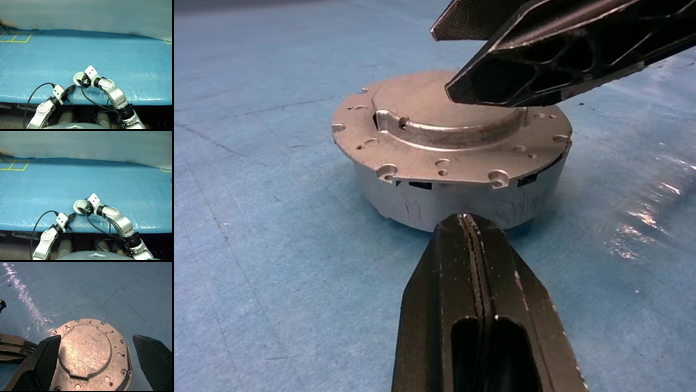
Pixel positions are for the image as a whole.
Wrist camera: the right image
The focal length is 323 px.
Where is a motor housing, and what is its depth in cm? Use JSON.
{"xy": [460, 200], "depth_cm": 10.8}
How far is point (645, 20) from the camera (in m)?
0.073
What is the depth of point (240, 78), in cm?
25.2
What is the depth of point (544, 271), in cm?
12.0
